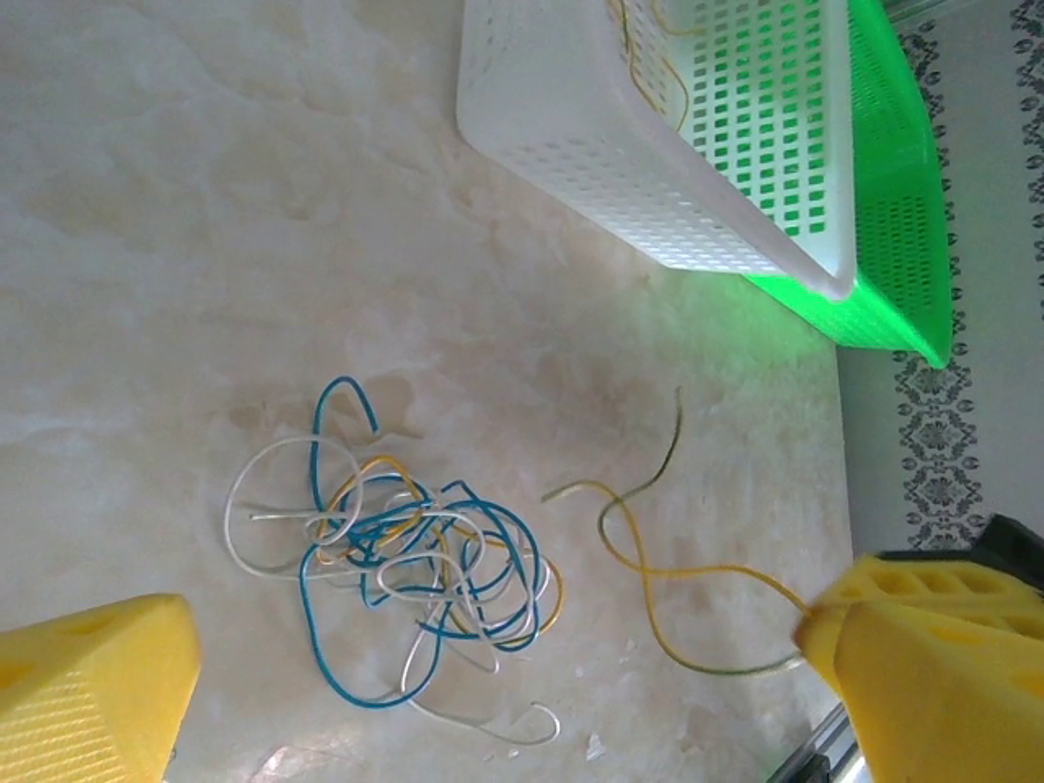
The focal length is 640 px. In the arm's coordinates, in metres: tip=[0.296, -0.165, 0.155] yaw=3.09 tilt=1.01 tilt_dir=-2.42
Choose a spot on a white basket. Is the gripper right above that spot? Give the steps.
White basket: pixel (552, 105)
Spot straight below the gripper: (153, 567)
Offset right in the image ≈ 0.093 m
Offset up in the image ≈ 0.163 m
Image right, in the arm's axes = (cos(yaw), sin(yaw)) = (cos(3.09), sin(3.09)) = (-0.999, 0.052)
Image up, in the arm's axes = (-sin(yaw), cos(yaw)) = (-0.052, -0.999)
Move = offset right × image right + offset up × image up = 0.093 × (-0.999, 0.052) + 0.163 × (-0.052, -0.999) = (-0.101, -0.158) m
Goal = tip + move = (0.296, -0.165) + (-0.101, -0.158) = (0.195, -0.323) m
Length of the move = √((-0.101)² + (-0.158)²) = 0.188 m
Lined up (within 0.02 m)? 0.188 ≥ 0.02, so no
